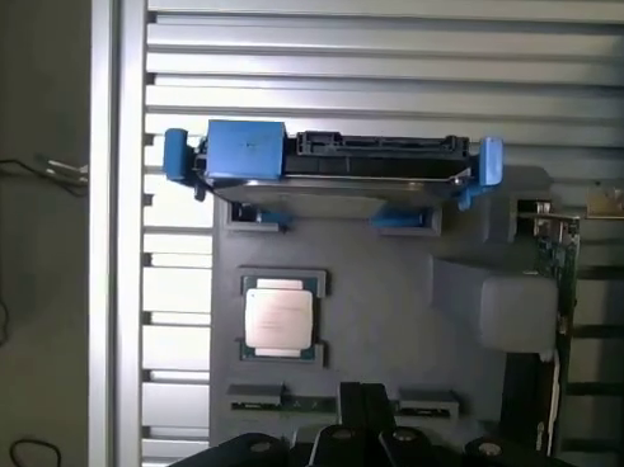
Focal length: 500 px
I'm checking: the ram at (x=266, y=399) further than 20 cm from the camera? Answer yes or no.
yes
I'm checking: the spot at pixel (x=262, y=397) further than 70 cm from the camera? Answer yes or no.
no
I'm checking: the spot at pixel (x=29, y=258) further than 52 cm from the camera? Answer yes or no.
yes
